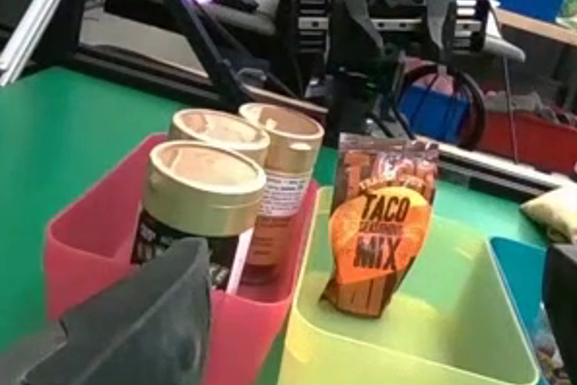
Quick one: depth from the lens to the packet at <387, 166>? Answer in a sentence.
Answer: Looking through the camera, the packet at <387, 166> is about 38.6 cm away.
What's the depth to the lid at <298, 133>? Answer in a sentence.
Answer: The camera is separated from the lid at <298, 133> by 44.4 cm.
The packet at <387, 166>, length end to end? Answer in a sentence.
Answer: From one end to the other, the packet at <387, 166> is roughly 11.4 cm.
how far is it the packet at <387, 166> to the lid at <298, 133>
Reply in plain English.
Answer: Straight-line distance, the packet at <387, 166> to the lid at <298, 133>: 8.5 cm.
